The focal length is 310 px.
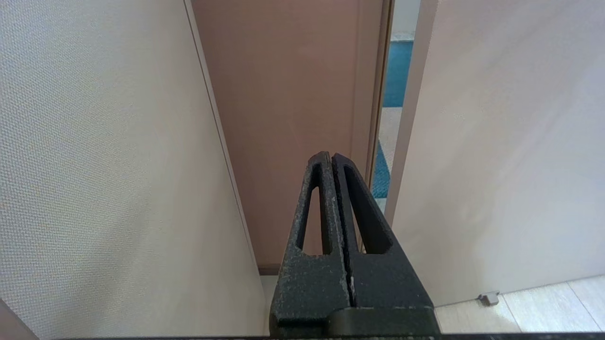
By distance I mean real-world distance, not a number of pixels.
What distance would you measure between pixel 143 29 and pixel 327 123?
455mm

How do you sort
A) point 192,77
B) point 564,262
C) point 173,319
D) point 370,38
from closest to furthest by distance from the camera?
point 173,319 < point 192,77 < point 370,38 < point 564,262

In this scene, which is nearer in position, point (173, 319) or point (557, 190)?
point (173, 319)

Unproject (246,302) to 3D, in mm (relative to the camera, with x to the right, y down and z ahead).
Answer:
(-131, 297, 701)

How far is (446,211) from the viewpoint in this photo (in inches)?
25.00

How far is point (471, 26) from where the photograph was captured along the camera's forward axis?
432mm

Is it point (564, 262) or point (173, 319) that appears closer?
point (173, 319)

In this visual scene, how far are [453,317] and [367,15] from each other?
2.523 feet

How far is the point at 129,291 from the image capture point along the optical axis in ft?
0.931

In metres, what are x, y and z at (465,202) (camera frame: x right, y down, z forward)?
(0.332, 0.059, 0.624)

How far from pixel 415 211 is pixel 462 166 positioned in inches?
5.08

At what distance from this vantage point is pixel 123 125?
292 mm

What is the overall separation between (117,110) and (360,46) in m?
0.483

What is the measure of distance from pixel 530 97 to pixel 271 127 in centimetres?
50.2

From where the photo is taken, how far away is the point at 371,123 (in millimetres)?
699

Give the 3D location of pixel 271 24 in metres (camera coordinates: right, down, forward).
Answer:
(-0.064, -0.290, 0.590)

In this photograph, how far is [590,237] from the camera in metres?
0.707

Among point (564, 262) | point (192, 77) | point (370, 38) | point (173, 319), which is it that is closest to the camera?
point (173, 319)

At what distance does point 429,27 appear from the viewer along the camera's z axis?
1.438 feet

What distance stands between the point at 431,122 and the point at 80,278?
1.675ft

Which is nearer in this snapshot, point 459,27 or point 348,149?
point 459,27

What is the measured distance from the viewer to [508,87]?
19.11 inches

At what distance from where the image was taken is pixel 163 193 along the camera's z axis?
361 millimetres
